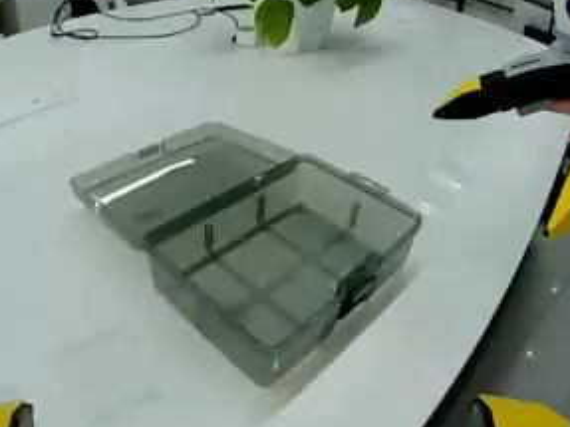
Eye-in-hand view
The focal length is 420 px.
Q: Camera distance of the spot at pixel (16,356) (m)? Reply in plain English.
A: The spot at pixel (16,356) appears at a camera distance of 0.216 meters.
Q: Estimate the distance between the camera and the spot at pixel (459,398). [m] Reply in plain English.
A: The spot at pixel (459,398) lies at roughly 0.237 meters from the camera.
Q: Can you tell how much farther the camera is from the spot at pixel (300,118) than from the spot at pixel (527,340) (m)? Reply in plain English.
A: Along the optical axis, the spot at pixel (300,118) lies beyond the spot at pixel (527,340) by 0.249 meters.
